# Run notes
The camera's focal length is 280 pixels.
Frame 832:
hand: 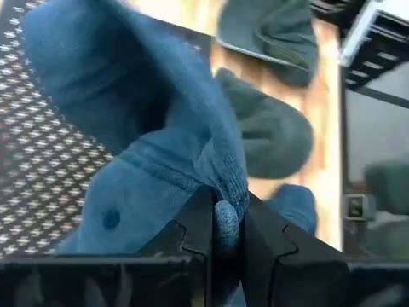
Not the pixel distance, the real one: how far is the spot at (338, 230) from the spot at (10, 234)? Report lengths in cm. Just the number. 51.4
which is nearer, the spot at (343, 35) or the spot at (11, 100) spot at (11, 100)
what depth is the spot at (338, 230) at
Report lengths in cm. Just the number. 52.1
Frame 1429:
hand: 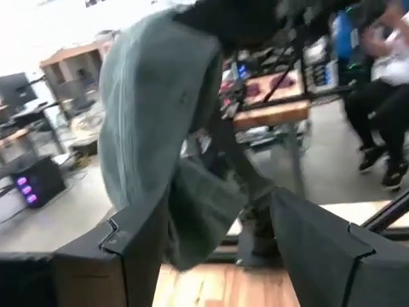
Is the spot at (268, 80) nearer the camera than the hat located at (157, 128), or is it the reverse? hat located at (157, 128)
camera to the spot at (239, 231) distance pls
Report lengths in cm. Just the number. 66.2
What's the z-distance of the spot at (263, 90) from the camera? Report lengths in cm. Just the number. 184.3
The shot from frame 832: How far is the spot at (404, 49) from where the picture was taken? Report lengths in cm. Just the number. 70.2
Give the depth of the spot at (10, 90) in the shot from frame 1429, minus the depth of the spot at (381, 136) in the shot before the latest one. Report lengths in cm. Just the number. 160.8
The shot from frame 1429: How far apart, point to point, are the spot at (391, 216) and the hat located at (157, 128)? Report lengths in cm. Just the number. 50.9
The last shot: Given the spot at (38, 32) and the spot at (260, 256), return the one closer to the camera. spot at (260, 256)
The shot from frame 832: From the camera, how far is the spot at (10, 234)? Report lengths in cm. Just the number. 23.6
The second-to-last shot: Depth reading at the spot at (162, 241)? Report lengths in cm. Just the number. 6.4
